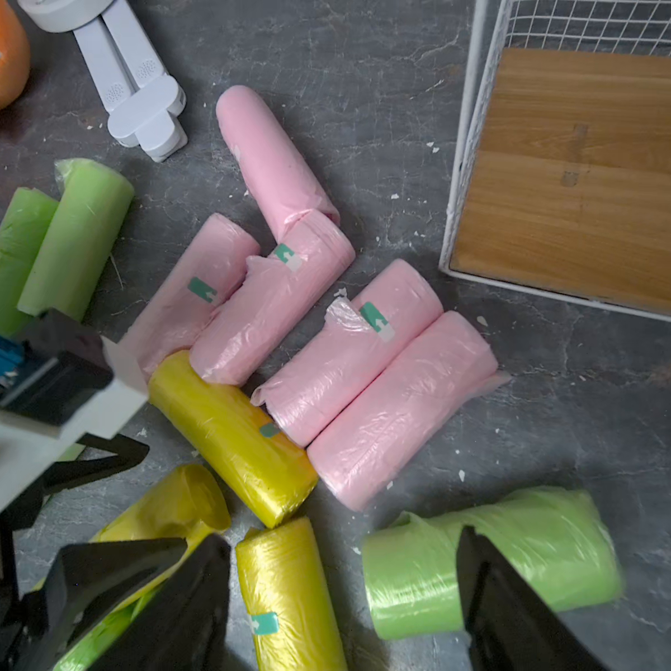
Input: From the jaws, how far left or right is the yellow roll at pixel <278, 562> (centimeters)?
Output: Estimate: 4.4 cm to the left.
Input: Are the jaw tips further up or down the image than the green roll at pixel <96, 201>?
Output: The jaw tips are further down in the image.
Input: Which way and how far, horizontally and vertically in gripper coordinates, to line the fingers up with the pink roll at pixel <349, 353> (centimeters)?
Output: Go 0.2 cm to the left and 2.9 cm down.
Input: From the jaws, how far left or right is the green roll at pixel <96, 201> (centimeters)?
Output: Estimate: 22.2 cm to the left.
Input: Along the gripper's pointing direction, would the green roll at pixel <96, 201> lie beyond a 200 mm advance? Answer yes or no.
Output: yes
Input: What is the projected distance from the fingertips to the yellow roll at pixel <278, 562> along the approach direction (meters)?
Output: About 0.082 m.
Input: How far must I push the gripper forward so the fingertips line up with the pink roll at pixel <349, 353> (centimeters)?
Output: 15.0 cm along the approach axis.
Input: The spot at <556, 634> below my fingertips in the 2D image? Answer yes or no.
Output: Yes.
